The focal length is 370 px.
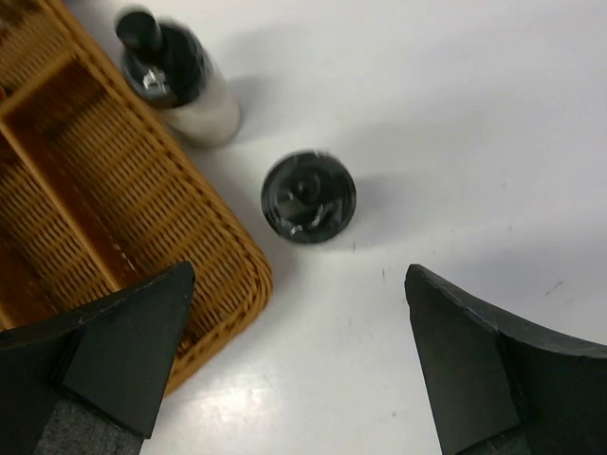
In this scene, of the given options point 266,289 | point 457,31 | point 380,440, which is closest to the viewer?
point 266,289

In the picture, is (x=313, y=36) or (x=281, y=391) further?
(x=313, y=36)

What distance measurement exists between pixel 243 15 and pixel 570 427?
0.408 metres

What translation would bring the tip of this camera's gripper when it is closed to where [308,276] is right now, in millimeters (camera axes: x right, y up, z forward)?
(3, -28, 191)

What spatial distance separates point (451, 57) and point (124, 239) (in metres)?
0.352

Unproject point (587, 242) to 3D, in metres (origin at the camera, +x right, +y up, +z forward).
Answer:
(0.247, -0.015, 0.329)

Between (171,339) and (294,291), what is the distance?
0.214 m

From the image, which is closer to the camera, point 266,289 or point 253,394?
point 266,289

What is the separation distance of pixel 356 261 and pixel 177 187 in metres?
0.178

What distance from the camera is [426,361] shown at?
0.121m

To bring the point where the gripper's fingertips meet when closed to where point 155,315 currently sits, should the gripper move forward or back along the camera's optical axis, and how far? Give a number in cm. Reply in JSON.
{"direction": "back", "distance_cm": 3.3}

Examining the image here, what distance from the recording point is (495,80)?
0.347 m

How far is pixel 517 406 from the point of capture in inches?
2.64

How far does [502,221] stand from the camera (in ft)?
1.100

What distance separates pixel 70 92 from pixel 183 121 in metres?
0.127

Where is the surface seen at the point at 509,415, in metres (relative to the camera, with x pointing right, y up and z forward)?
(0.038, -0.036, 0.070)

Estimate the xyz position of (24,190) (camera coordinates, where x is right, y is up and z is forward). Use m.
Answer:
(-0.277, 0.034, 0.355)

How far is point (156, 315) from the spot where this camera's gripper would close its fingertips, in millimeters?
55

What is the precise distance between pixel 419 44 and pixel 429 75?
0.033 meters

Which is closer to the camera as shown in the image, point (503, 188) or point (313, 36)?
point (503, 188)

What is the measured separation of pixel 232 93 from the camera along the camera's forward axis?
13.04 inches

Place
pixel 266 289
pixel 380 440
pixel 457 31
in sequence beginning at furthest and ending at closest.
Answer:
pixel 457 31 > pixel 380 440 > pixel 266 289

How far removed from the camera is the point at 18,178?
0.355 meters

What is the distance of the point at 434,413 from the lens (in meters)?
0.113

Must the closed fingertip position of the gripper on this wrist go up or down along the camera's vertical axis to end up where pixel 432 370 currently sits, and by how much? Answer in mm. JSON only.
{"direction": "down", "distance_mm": 26}

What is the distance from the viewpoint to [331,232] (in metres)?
0.236

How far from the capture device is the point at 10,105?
1.001 feet
